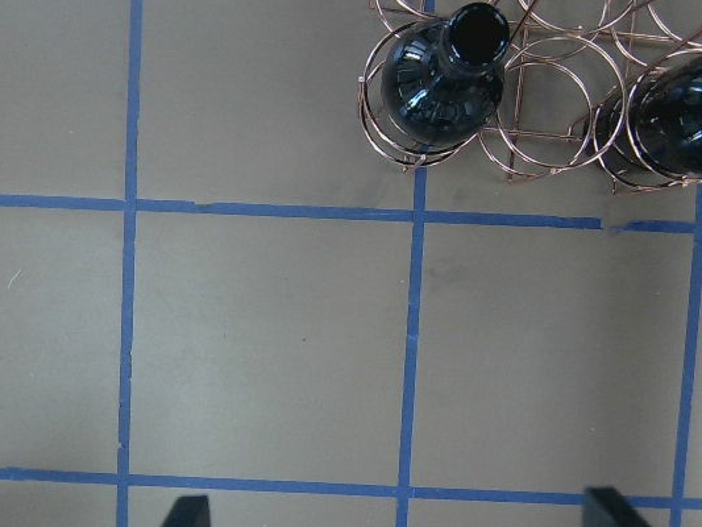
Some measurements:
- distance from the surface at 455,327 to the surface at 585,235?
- The distance is about 135 mm.
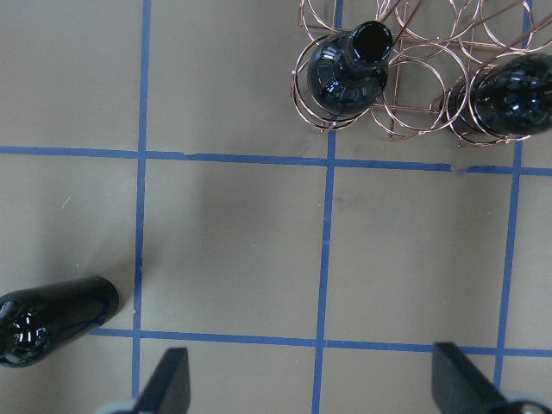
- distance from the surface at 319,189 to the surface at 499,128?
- The distance is about 218 mm.
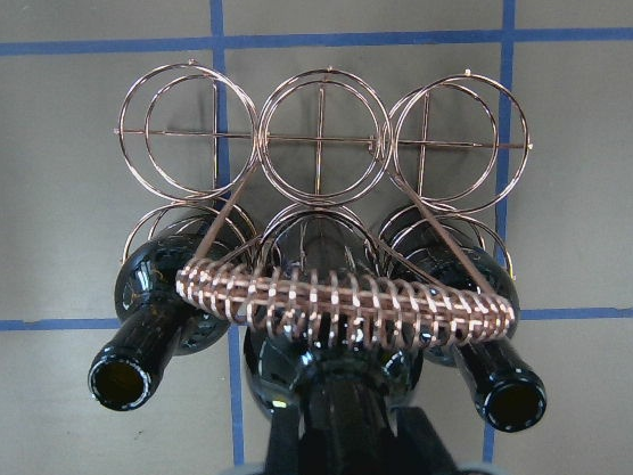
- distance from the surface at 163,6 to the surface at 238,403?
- The distance is about 352 mm.
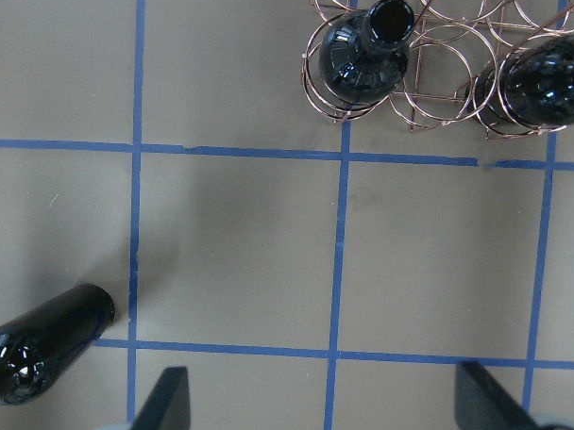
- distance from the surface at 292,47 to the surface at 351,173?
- The distance is about 160 mm.
